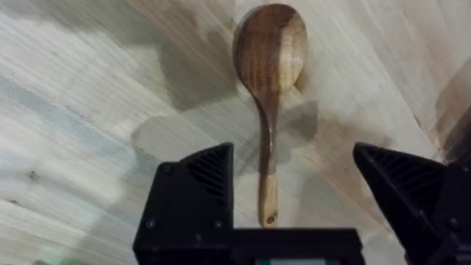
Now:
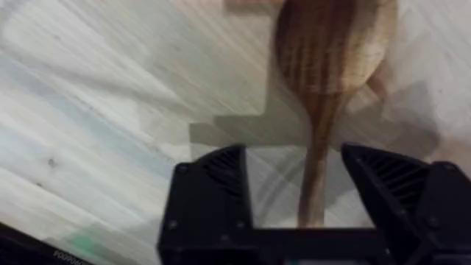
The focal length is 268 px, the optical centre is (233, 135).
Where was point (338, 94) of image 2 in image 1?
[278, 93]
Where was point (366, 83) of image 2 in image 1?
[294, 85]
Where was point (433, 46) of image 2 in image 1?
[327, 59]
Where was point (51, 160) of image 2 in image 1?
[32, 172]
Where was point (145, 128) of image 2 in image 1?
[132, 131]
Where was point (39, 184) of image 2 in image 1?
[14, 201]
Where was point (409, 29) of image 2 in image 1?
[313, 49]
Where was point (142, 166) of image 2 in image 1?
[127, 167]
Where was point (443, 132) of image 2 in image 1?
[341, 116]
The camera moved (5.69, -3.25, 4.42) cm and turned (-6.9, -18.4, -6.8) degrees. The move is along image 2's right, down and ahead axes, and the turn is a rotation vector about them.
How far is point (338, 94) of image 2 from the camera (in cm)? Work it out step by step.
Same point in image 1: (278, 93)
Lens distortion: small
With the camera's turn undone = (278, 93) rotated by (6.9, 18.4, 6.8) degrees = (386, 64)
Disparity in x = 386 - 338 = 48 px
Pixels from centre = 386 - 233 = 153 px
Depth = (focal length × move right - pixels from centre × move ahead) / disparity = (268 × 5.69 - 153 × 4.42) / 48 = (1524.92 - 676.26) / 48 = 848.66 / 48 = 17.7 cm
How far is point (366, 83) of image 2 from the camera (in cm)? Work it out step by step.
Same point in image 1: (294, 85)
Lens distortion: small
With the camera's turn undone = (294, 85) rotated by (6.9, 18.4, 6.8) degrees = (408, 55)
Disparity in x = 408 - 366 = 42 px
Pixels from centre = 408 - 233 = 175 px
Depth = (focal length × move right - pixels from centre × move ahead) / disparity = (268 × 5.69 - 175 × 4.42) / 42 = (1524.92 - 773.5) / 42 = 751.42 / 42 = 17.9 cm
